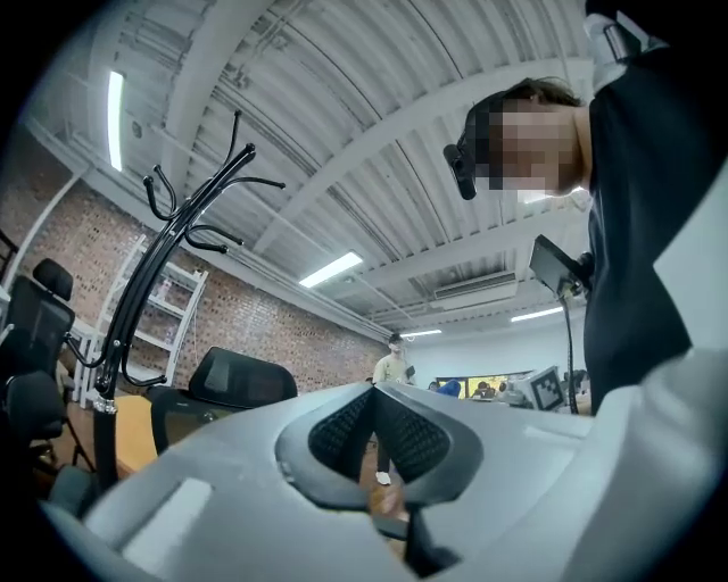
- Estimate the distance that separates pixel [295, 284] and pixel [259, 338]. Measure in meters. Round it. Just the number.
= 1.1
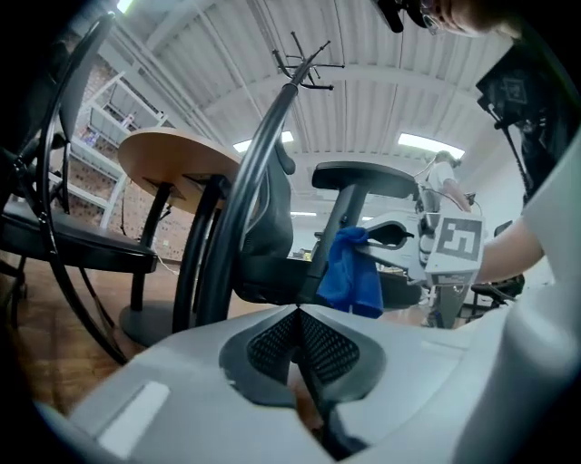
- Estimate the distance that separates pixel [294, 128] and the armrest at [363, 177]. Measure in meters. Round it. Just the number.
= 2.6
